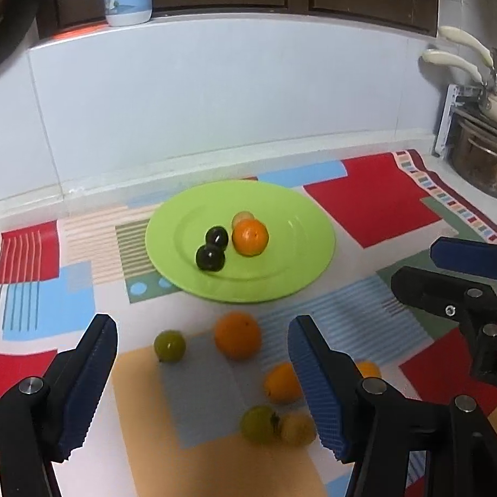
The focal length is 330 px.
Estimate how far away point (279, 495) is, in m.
0.175
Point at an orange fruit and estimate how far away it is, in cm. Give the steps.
Location: (237, 331)
Endpoints: (237, 311), (237, 360)
Size in the image = 360 - 311 = 49 px
Actual size ≈ 4.0 cm
Distance = focal length · actual size / size in the image = 330 · 4.0 / 49 = 26.9 cm
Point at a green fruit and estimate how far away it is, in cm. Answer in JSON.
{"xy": [259, 424], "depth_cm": 20.2}
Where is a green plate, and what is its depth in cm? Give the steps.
Location: (298, 252)
Endpoints: (145, 241), (334, 241)
Size in the image = 334 - 145 = 189 px
Actual size ≈ 21.2 cm
Distance = focal length · actual size / size in the image = 330 · 21.2 / 189 = 37.0 cm
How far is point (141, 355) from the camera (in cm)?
27.8
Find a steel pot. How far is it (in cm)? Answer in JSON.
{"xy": [484, 159], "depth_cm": 43.0}
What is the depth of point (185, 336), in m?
0.292
